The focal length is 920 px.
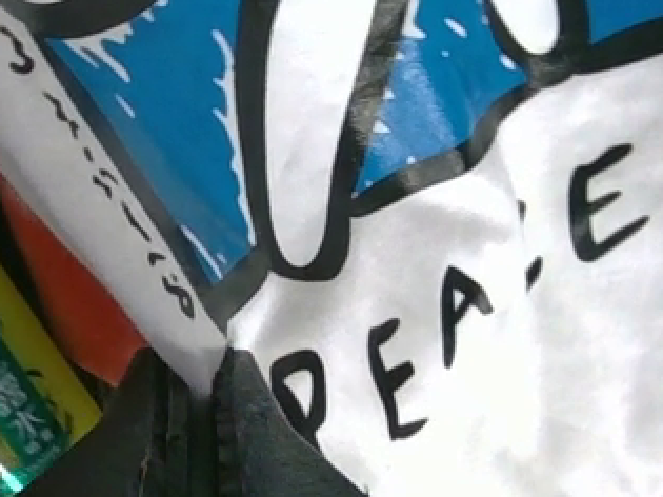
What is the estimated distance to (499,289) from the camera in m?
0.221

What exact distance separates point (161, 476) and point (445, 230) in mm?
127

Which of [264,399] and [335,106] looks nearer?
[264,399]

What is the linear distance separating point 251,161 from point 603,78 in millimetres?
101

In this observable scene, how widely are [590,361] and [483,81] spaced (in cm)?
7.9

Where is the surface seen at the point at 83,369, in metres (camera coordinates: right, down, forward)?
(-0.064, 0.031, 0.230)

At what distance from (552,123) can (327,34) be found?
70 mm

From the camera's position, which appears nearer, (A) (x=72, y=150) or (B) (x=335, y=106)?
(A) (x=72, y=150)

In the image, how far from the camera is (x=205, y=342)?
132 mm

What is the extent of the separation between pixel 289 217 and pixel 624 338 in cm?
10.9

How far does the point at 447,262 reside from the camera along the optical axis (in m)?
0.210

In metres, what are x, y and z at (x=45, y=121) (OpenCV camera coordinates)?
(-0.041, -0.018, 0.129)

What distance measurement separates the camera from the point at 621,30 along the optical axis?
0.232m

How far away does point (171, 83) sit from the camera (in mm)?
162

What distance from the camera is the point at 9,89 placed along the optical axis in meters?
0.128

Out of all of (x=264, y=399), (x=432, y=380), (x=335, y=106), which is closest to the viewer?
(x=264, y=399)

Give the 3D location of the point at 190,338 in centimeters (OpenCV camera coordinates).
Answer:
(-2.0, 1.3, 13.1)

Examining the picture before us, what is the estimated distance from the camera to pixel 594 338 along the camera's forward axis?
0.242m

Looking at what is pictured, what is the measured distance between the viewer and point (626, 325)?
0.807 feet

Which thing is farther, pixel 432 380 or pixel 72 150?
pixel 432 380

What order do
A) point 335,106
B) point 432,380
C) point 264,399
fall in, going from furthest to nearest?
1. point 432,380
2. point 335,106
3. point 264,399

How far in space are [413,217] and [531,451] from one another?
7.1cm

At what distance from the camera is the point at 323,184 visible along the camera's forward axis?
7.37 inches
